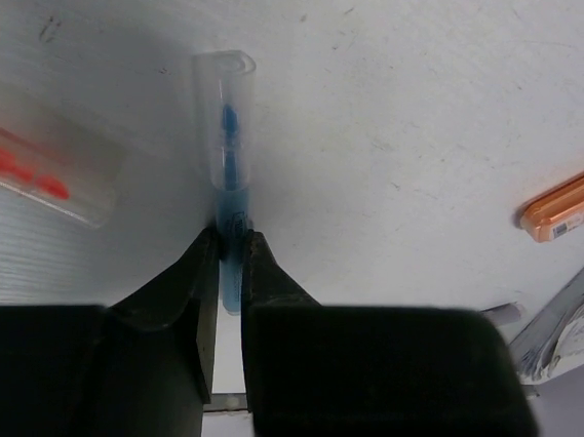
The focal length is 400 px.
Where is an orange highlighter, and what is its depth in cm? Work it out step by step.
Pixel: (555, 213)
Endpoints: (548, 193), (568, 230)
Apparent span = √((568 - 548)² + (230 - 193)²) = 42 px
True span ≈ 1.9 cm
Depth = focal length × true span / apparent span = 400 × 1.9 / 42 = 18.1 cm
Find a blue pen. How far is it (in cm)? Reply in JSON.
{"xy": [227, 75], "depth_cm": 10.4}
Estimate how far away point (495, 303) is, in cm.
27.0
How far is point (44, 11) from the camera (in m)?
0.084
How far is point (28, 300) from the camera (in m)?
0.152
